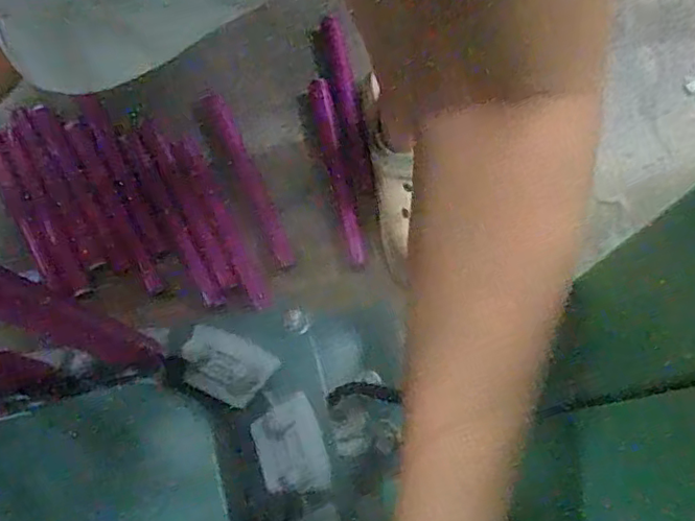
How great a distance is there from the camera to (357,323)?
57.6 cm

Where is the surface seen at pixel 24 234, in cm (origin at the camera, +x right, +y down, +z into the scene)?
(-31.8, -2.6, 59.8)

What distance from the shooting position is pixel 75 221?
608 millimetres

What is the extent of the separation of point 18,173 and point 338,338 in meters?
0.36

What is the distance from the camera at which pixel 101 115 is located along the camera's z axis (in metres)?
0.63

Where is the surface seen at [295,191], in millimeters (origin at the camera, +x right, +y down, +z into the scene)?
(-54, -71, 632)

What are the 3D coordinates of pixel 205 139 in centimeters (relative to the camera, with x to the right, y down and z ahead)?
(-14.8, -12.6, 63.9)

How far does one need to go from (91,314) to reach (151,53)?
0.820 ft

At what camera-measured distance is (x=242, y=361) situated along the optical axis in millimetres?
399

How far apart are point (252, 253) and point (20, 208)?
0.23 metres

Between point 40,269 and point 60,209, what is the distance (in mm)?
65

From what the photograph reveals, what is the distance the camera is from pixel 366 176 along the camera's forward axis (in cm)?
62.5

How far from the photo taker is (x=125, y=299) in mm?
590

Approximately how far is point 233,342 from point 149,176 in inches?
11.45

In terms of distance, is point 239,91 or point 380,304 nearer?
point 380,304

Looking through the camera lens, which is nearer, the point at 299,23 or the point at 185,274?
the point at 185,274

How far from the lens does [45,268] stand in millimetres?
589

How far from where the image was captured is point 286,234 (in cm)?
61.8

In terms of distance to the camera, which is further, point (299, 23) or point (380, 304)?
point (299, 23)

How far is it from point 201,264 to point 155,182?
0.10 m

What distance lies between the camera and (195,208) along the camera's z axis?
61.3 cm
